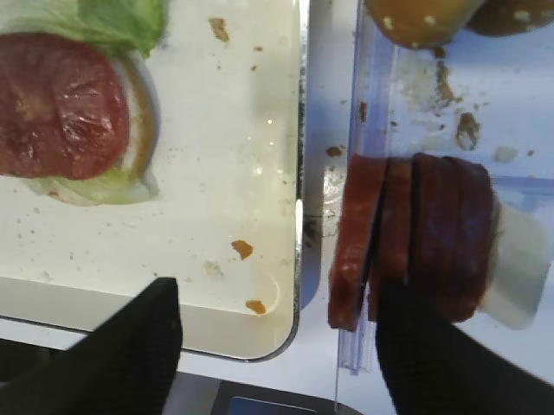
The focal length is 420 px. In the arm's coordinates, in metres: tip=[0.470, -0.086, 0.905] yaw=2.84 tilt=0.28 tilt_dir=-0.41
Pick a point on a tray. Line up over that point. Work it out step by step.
Tray: at (228, 168)
Going straight down, the gripper lands at: (328, 203)
Offset right in the picture ≈ -0.048 m
Offset up in the picture ≈ 0.014 m
Picture right, in the arm's axes = (cos(yaw), sin(yaw)) = (cos(2.84), sin(2.84)) = (-0.955, 0.297)
Picture up, in the arm's axes = (-sin(yaw), cos(yaw)) = (-0.297, -0.955)
Move = offset right × picture right + offset up × picture up = -0.048 × (-0.955, 0.297) + 0.014 × (-0.297, -0.955) = (0.042, -0.028) m
Goal = tip + move = (0.470, -0.086) + (0.042, -0.028) = (0.512, -0.114) m
Length of the move = √(0.042² + (-0.028)²) = 0.050 m
Lined up to begin with (within 0.02 m)? 0.050 ≥ 0.02, so no
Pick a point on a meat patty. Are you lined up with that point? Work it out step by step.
Meat patty: at (64, 112)
Going straight down, the gripper lands at: (328, 203)
Offset right in the picture ≈ -0.110 m
Offset up in the picture ≈ 0.042 m
Picture right, in the arm's axes = (cos(yaw), sin(yaw)) = (cos(2.84), sin(2.84)) = (-0.955, 0.297)
Picture up, in the arm's axes = (-sin(yaw), cos(yaw)) = (-0.297, -0.955)
Move = offset right × picture right + offset up × picture up = -0.110 × (-0.955, 0.297) + 0.042 × (-0.297, -0.955) = (0.093, -0.073) m
Goal = tip + move = (0.470, -0.086) + (0.093, -0.073) = (0.563, -0.159) m
Length of the move = √(0.093² + (-0.073)²) = 0.118 m
Lined up (within 0.02 m)? 0.118 ≥ 0.02, so no
